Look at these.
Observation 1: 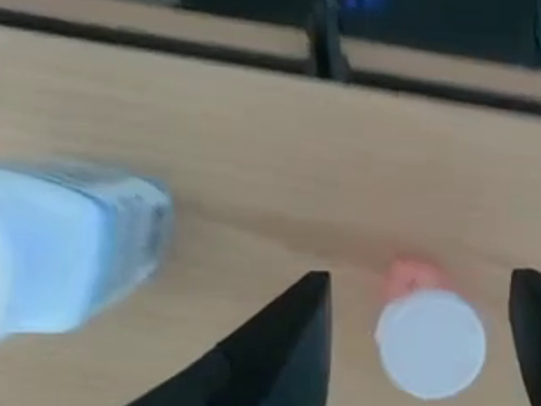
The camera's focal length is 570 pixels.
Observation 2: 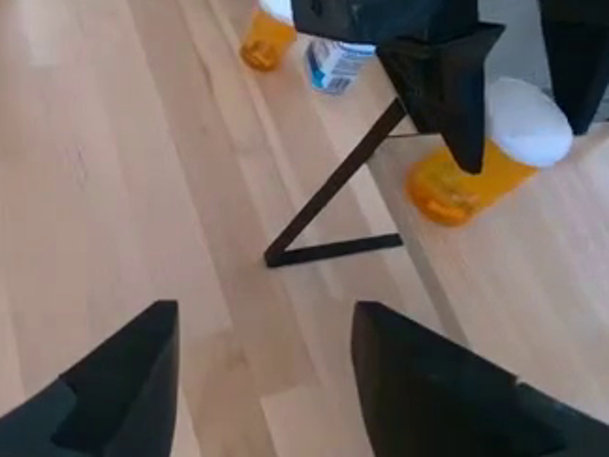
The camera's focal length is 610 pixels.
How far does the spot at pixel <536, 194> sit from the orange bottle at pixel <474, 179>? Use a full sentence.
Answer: A straight line from the orange bottle at pixel <474, 179> to the spot at pixel <536, 194> would be 80 millimetres long.
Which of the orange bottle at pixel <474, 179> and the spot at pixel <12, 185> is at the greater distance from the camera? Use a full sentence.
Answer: Of the orange bottle at pixel <474, 179> and the spot at pixel <12, 185>, the more remote from the camera is the spot at pixel <12, 185>.
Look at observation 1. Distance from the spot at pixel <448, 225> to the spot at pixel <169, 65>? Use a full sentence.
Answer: A string stretched from the spot at pixel <169, 65> to the spot at pixel <448, 225> would measure 108 millimetres.
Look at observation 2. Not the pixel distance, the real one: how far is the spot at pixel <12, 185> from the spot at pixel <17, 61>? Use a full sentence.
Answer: The Euclidean distance from the spot at pixel <12, 185> to the spot at pixel <17, 61> measures 116 millimetres.
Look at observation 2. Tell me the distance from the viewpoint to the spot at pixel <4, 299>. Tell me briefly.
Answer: The spot at pixel <4, 299> sits 351 millimetres from the camera.
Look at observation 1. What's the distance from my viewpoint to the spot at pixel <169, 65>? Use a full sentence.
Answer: The spot at pixel <169, 65> lies at roughly 197 millimetres from the camera.
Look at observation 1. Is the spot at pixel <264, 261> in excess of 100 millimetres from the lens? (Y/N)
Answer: Y
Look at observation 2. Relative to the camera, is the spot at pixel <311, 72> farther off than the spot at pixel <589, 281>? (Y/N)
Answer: Y
